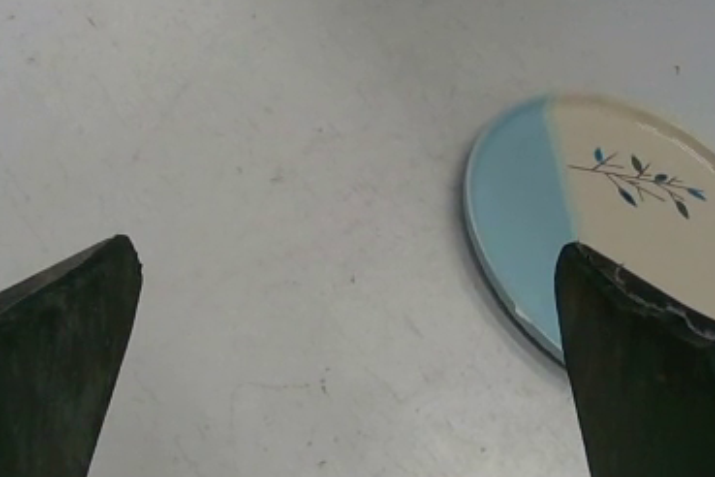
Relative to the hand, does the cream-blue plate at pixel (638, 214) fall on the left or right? Right.
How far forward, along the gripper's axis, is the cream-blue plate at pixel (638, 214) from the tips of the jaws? 7.0 in.
